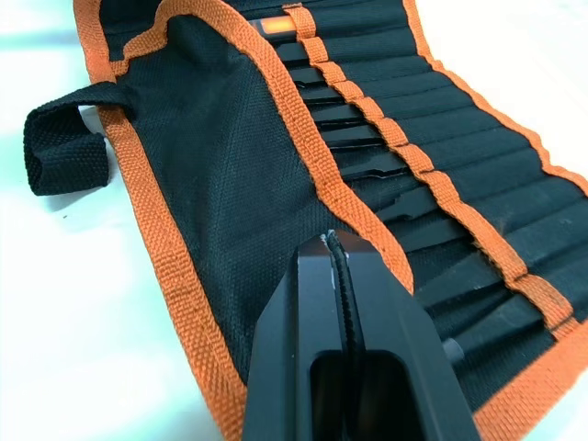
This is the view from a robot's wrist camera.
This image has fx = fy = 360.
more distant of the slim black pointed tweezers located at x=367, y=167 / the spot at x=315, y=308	the slim black pointed tweezers located at x=367, y=167
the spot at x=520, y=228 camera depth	12.5 cm
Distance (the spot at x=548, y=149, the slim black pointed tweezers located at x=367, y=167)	9.4 cm
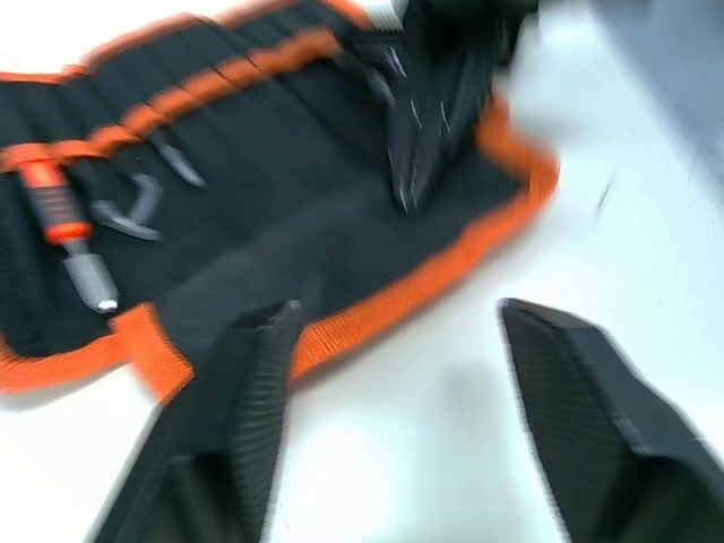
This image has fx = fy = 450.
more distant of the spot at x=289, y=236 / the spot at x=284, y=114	the spot at x=284, y=114
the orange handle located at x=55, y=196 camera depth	14.9 cm
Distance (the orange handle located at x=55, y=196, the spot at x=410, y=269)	12.1 cm
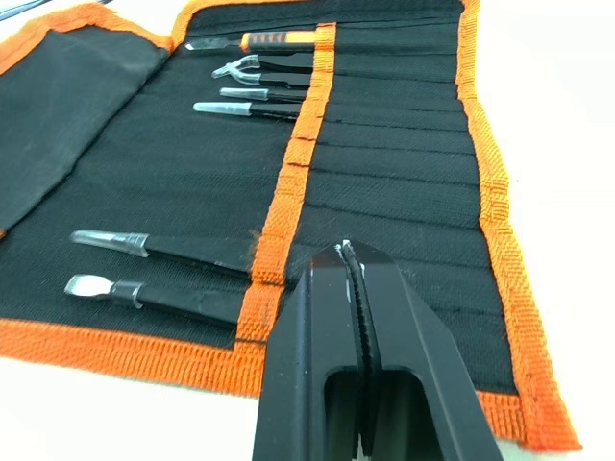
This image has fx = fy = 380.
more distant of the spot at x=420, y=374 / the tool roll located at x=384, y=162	the tool roll located at x=384, y=162
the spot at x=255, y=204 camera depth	13.0 cm
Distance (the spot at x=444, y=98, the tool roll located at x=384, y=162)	5.5 cm
